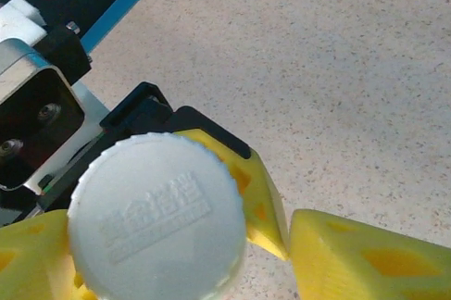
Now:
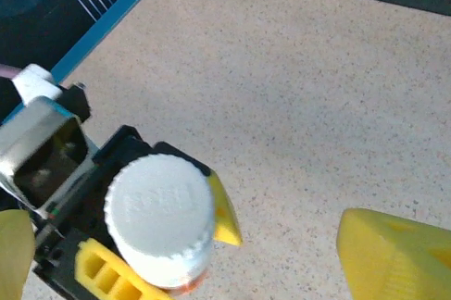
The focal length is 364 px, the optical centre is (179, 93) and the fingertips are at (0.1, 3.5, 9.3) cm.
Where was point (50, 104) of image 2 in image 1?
[21, 49]
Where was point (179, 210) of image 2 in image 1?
[183, 223]
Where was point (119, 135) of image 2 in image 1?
[134, 95]
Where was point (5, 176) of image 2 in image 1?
out of view
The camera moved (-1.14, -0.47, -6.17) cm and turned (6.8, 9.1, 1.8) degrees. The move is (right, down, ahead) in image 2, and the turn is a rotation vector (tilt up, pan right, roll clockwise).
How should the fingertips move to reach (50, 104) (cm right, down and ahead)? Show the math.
Same point in image 1: (21, 49)
Lens distortion: small
Without the rotation = (21, 49) rotated by (-6.8, -9.1, -1.8) degrees = (-53, 97)
Disparity in x = -53 − 50 = -103 px
Pixels from centre = -53 − 179 = -232 px
Depth = (focal length × move right − pixels from centre × move ahead) ÷ disparity = (364 × (-1.14) − (-232) × (-6.17)) ÷ (-103) = (-414.96 − 1431.44) ÷ (-103) = -1846.4 ÷ (-103) = 17.9 cm
Right of the camera = (x − centre x) × depth ÷ focal length = (50 − 179) × 17.9 ÷ 364 = -6.3 cm
Down from the camera = (y − centre y) × depth ÷ focal length = (104 − 93) × 17.9 ÷ 364 = 0.5 cm
From the fingertips = (right, down, depth) − fingertips = (-6.3, 0.5, 17.9) − (0.1, 3.5, 9.3) = (-6.4, -3.0, 8.6) cm
Is that point where the fingertips would close? no
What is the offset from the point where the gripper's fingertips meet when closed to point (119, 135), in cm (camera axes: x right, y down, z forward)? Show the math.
Same point in image 1: (134, 95)
Lens distortion: small
Without the rotation = (134, 95) rotated by (-6.8, -9.1, -1.8) degrees = (74, 142)
Disparity in x = 74 − 119 = -45 px
Pixels from centre = 74 − 179 = -105 px
Depth = (focal length × move right − pixels from centre × move ahead) ÷ disparity = (364 × (-1.14) − (-105) × (-6.17)) ÷ (-45) = (-414.96 − 647.85) ÷ (-45) = -1062.81 ÷ (-45) = 23.6 cm
Right of the camera = (x − centre x) × depth ÷ focal length = (119 − 179) × 23.6 ÷ 364 = -3.9 cm
Down from the camera = (y − centre y) × depth ÷ focal length = (135 − 93) × 23.6 ÷ 364 = 2.7 cm
From the fingertips = (right, down, depth) − fingertips = (-3.9, 2.7, 23.6) − (0.1, 3.5, 9.3) = (-4.0, -0.8, 14.3) cm
Is that point where the fingertips would close? no
